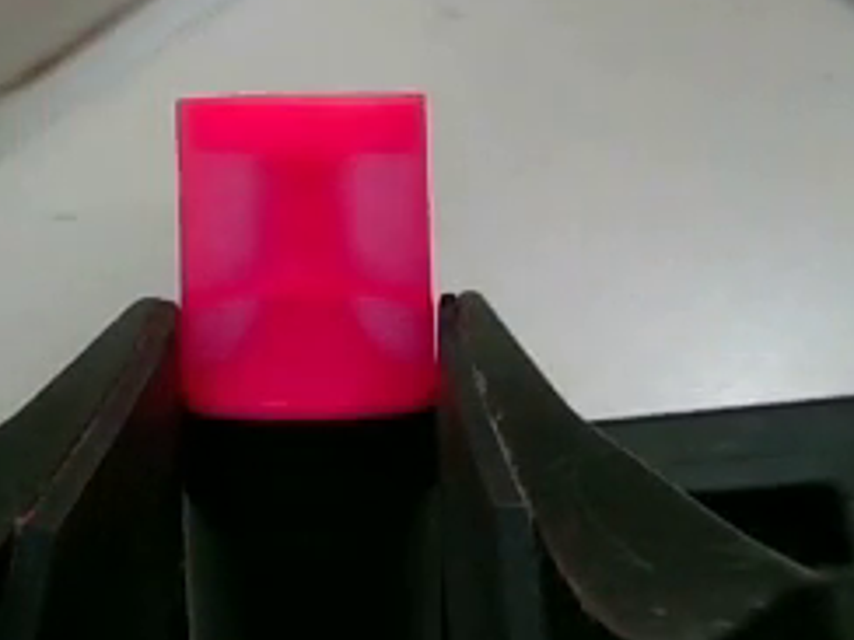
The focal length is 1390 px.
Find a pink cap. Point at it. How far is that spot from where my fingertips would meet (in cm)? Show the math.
Where the fingertips would meet: at (315, 329), depth ~ 14.9 cm
Pink cap: at (302, 253), depth ~ 12.0 cm
Ahead = object depth - fingertip depth = 12.0 - 14.9 = -2.9 cm
Right of the fingertips ~ 0.0 cm
Down from the fingertips ~ -1.0 cm
Total distance = sqrt(ahead**2 + right**2 + down**2) = sqrt((-2.9)**2 + 0.0**2 + (-1.0)**2) = 3.1 cm
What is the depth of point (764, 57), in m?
0.43
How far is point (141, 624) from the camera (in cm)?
10.1
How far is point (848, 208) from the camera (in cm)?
40.0
